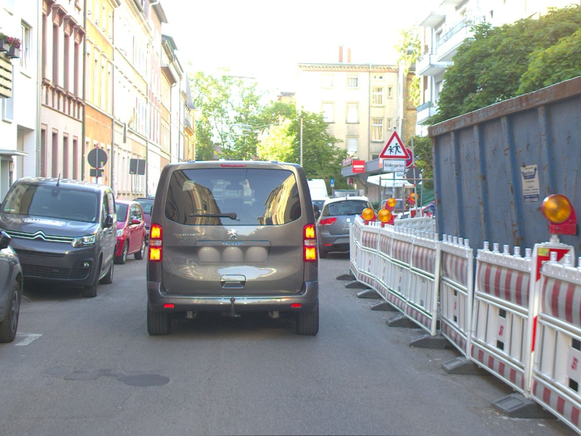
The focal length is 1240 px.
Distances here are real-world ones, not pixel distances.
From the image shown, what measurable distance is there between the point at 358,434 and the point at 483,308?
3403mm

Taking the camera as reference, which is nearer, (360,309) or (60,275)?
(360,309)

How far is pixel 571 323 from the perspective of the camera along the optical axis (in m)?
8.19

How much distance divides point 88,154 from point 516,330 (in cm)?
3740

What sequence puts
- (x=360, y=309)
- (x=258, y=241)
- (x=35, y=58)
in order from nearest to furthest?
(x=258, y=241), (x=360, y=309), (x=35, y=58)

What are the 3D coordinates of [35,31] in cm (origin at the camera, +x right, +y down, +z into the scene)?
(-719, -524, 3513)

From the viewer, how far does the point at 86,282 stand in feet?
61.9

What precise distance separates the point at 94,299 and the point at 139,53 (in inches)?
1867

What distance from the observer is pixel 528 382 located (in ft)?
29.8

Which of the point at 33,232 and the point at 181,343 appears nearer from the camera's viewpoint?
the point at 181,343

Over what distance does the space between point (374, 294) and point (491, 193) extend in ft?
26.7

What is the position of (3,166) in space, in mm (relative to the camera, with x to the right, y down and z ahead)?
(-6960, -1251, 30243)

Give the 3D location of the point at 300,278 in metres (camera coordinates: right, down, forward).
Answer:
(0.10, 0.61, 12.56)

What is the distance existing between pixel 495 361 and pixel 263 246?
3.06 meters

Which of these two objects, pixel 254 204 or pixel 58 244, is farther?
pixel 58 244

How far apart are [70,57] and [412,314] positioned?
2786 cm

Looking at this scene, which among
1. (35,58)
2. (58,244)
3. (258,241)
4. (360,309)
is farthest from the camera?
(35,58)

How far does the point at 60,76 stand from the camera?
3880 cm

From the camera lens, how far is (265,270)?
12.6 meters

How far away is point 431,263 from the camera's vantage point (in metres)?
14.3

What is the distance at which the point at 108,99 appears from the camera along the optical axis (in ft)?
169

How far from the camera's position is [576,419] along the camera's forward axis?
7859mm

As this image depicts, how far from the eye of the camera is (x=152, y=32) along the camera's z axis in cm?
7240
